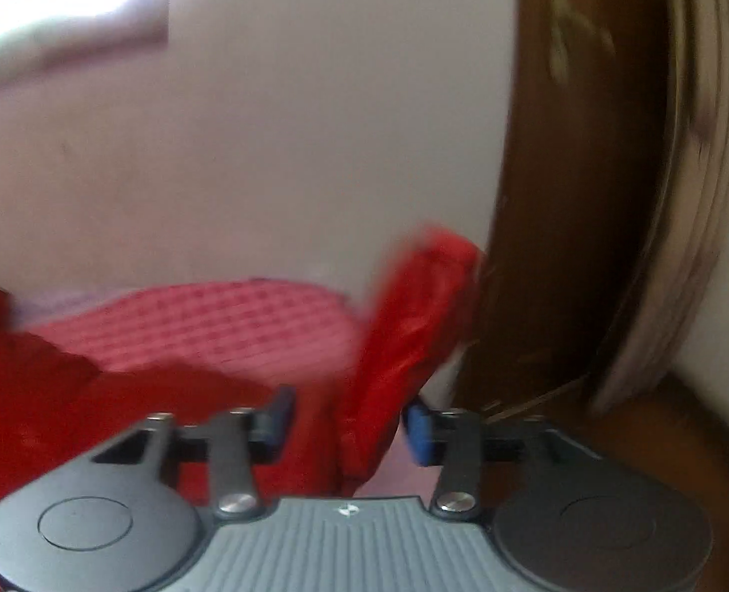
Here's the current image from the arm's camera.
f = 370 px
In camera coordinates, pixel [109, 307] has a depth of 0.380 metres.
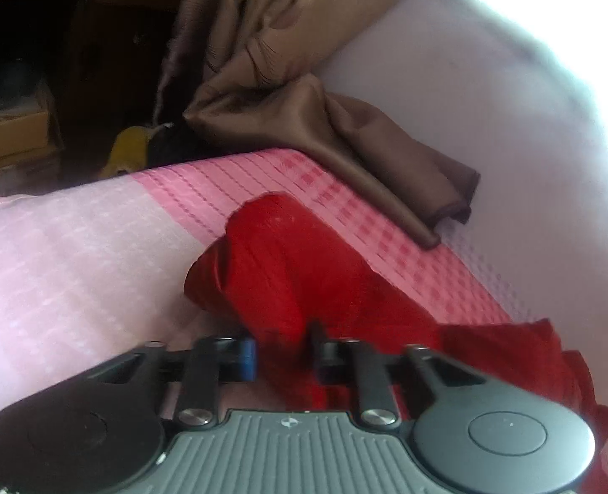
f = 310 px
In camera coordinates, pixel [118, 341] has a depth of 0.129 metres.
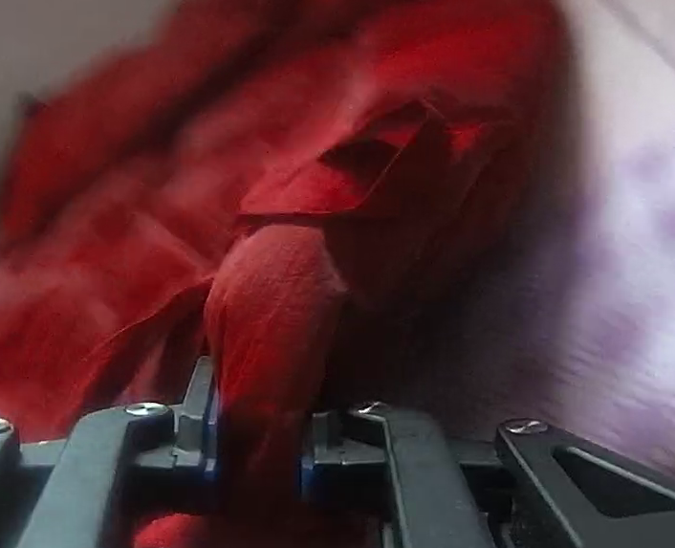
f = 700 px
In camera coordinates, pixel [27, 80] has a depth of 0.905 metres.
